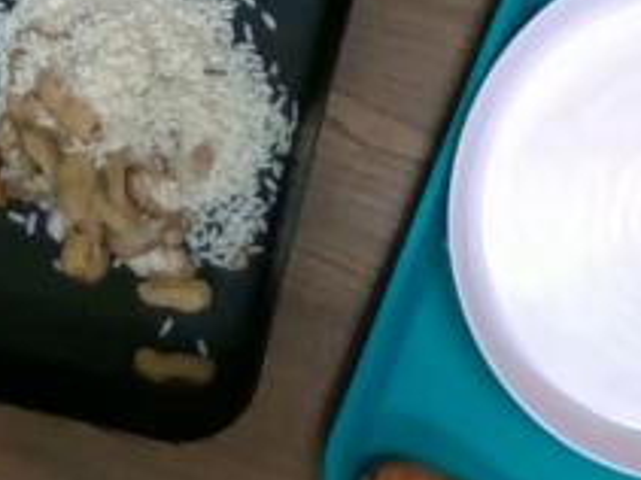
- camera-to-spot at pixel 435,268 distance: 352 millimetres
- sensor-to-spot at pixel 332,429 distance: 339 millimetres
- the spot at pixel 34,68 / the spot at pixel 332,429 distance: 159 millimetres
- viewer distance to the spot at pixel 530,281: 348 millimetres
